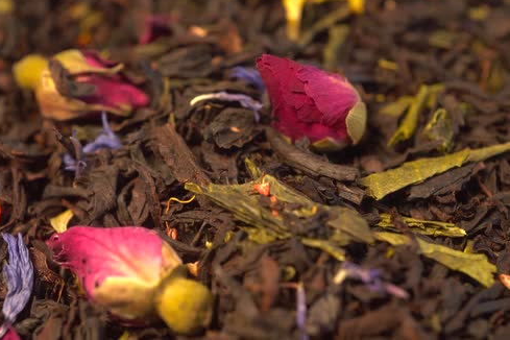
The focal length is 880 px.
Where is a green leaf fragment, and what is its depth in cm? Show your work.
Location: (291, 208)
Opposite edges: (185, 187), (372, 239)
Span in pixels = √((372 - 185)² + (239 - 187)²) = 194 px
True span ≈ 2.1 cm
Distance from the camera = focal length · true span / span in pixels = 880 · 2.1 / 194 = 9.5 cm
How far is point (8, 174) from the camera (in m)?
0.116
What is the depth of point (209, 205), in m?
0.103
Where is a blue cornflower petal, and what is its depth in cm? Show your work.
Location: (17, 277)
Opposite edges: (13, 322), (19, 234)
Span in pixels = √((19 - 13)² + (322 - 234)²) = 88 px
True span ≈ 1.0 cm
Distance from the camera = focal length · true span / span in pixels = 880 · 1.0 / 88 = 10.0 cm
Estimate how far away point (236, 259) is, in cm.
9.7
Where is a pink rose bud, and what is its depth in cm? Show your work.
Location: (132, 276)
Opposite edges: (53, 235), (210, 316)
Span in pixels = √((210 - 53)² + (316 - 235)²) = 177 px
True span ≈ 1.9 cm
Distance from the camera = focal length · true span / span in pixels = 880 · 1.9 / 177 = 9.4 cm
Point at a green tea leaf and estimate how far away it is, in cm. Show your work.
Location: (448, 258)
Opposite edges: (375, 233), (492, 273)
Span in pixels = √((492 - 375)² + (273 - 233)²) = 124 px
True span ≈ 1.4 cm
Distance from the camera = focal length · true span / span in pixels = 880 · 1.4 / 124 = 9.9 cm
